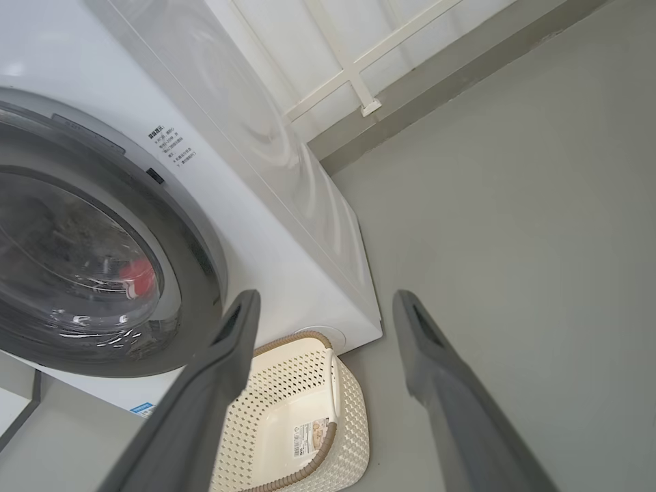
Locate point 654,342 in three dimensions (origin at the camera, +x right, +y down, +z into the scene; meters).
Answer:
(0.414, 0.122, 0.417)

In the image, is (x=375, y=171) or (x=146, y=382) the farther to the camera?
(x=375, y=171)

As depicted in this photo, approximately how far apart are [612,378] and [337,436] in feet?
1.177

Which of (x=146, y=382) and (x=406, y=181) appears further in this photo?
(x=406, y=181)

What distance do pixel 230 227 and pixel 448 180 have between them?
0.632 metres

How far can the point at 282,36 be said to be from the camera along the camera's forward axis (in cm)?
123.7

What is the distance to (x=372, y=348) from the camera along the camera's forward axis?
648mm

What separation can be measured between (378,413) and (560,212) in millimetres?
491

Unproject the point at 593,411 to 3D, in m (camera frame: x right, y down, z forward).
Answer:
(0.328, 0.204, 0.401)

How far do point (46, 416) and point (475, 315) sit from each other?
1.716 m

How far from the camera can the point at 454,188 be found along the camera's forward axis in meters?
0.850

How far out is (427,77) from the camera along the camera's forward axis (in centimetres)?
123.2

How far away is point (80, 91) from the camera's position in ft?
1.138

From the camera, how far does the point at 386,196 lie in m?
0.999

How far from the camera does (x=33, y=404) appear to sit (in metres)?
1.449

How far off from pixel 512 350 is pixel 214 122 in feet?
1.750

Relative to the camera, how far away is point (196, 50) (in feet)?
1.632

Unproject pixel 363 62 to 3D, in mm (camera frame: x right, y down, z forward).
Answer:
(121, -650, 1246)

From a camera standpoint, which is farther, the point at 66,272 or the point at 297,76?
the point at 297,76

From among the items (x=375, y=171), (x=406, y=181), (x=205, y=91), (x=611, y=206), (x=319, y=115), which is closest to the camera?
(x=205, y=91)

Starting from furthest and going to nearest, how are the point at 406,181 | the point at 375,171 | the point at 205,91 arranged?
the point at 375,171 → the point at 406,181 → the point at 205,91

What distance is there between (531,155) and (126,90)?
0.786m

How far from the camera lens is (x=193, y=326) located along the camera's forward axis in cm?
49.9
